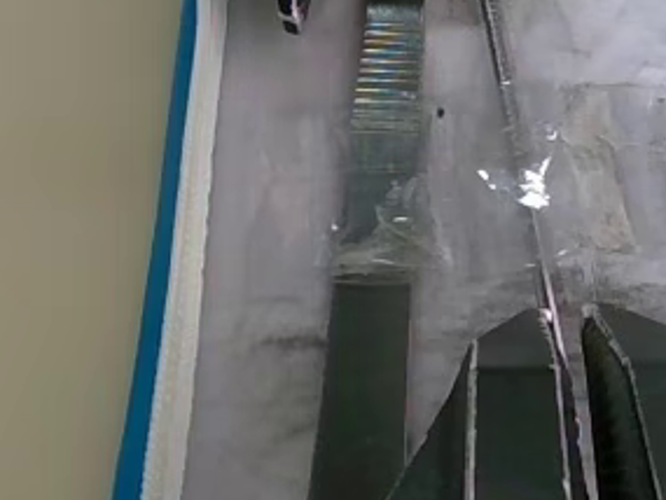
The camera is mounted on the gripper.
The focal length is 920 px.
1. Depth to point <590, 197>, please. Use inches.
About 5.3 inches.
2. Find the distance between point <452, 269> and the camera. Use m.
That's 0.131 meters.
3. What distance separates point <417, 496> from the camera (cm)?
Depth: 6.7 centimeters.
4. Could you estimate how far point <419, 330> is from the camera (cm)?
12.5 centimeters from the camera.
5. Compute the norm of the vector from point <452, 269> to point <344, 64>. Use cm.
They're about 4.1 centimeters apart.
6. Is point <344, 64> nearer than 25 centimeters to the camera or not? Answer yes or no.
yes
